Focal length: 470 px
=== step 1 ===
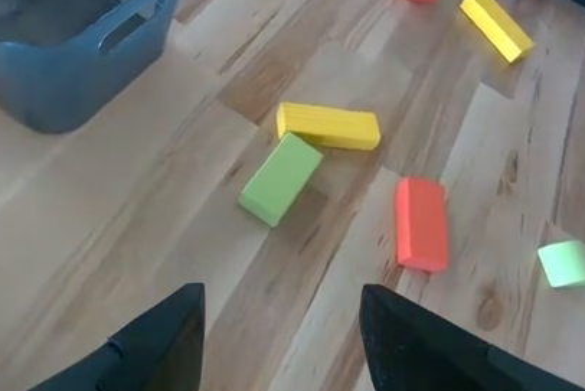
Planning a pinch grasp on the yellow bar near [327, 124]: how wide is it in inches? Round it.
The yellow bar near [327, 124]: about 1 inch.
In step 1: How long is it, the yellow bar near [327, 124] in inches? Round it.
Maybe 3 inches.
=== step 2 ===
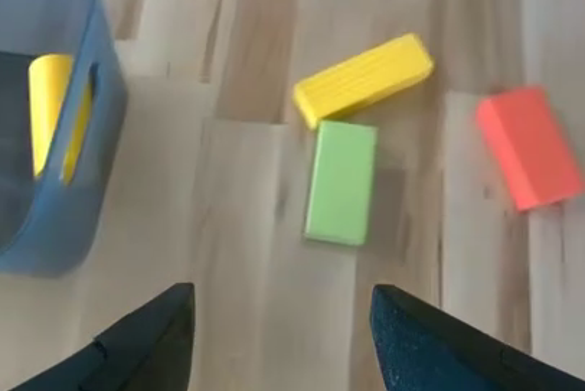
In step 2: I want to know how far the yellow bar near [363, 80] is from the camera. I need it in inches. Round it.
It's 10 inches away.
